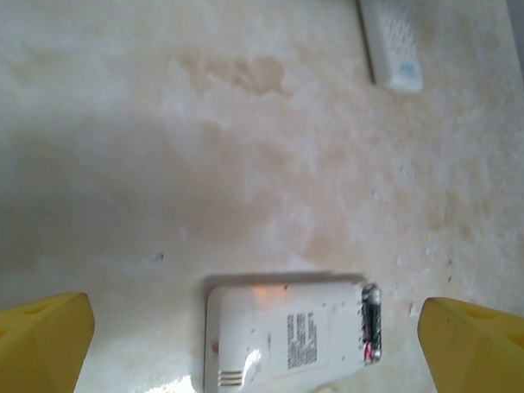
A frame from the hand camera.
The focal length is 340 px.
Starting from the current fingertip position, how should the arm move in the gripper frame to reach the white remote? 1.0 centimetres to the right / 6.8 centimetres down / 4.6 centimetres forward
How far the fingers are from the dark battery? 15.3 centimetres
